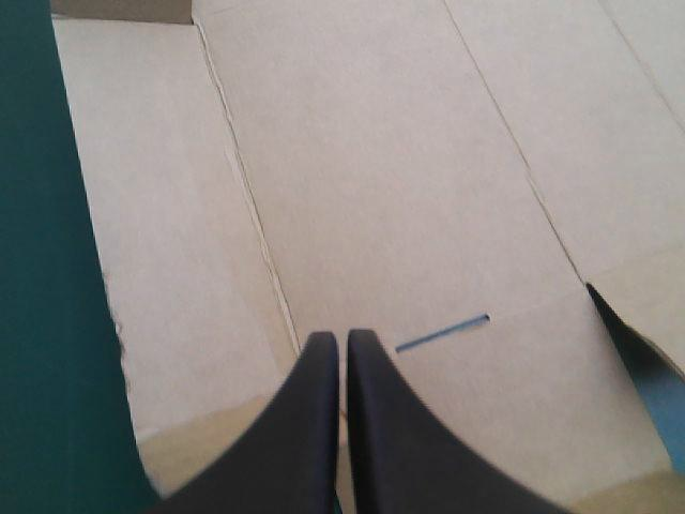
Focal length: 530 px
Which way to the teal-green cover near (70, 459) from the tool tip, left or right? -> left
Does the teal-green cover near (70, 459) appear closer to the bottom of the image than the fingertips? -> yes
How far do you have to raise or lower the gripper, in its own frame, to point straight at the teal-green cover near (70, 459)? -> down 7 inches
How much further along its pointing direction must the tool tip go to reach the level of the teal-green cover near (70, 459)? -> about 6 inches
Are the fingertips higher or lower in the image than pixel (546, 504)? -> higher
